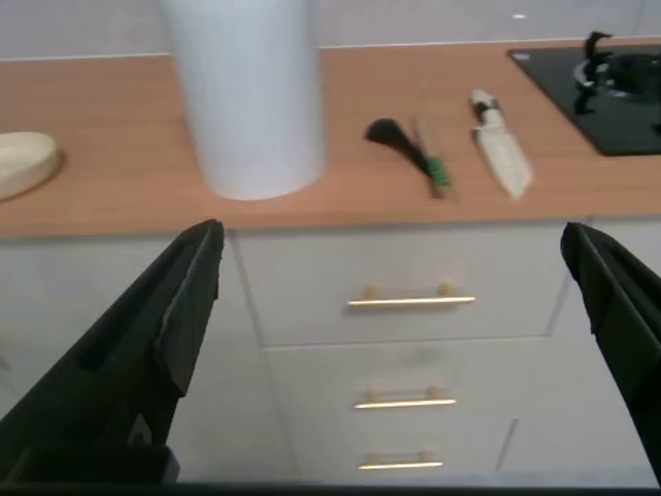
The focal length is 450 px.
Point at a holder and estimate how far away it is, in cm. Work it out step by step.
Location: (247, 97)
Endpoints: (185, 103), (321, 87)
Span in the image = √((321 - 185)² + (103 - 87)²) = 137 px
Actual span ≈ 12.8 cm
Distance = focal length · actual span / span in the image = 450 · 12.8 / 137 = 42.0 cm
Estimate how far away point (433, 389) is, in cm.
69.7
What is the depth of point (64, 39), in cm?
88.8
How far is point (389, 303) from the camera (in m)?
0.541
